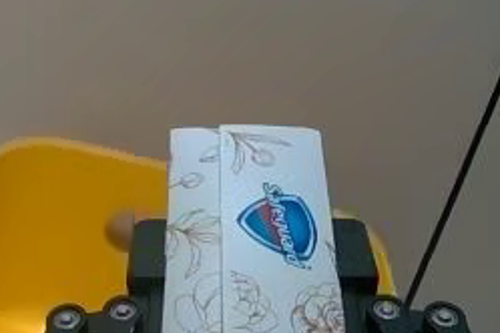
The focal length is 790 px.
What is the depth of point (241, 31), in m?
0.39
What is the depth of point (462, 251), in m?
0.44
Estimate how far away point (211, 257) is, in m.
0.15
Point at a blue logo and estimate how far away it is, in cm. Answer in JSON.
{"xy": [276, 221], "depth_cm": 15.9}
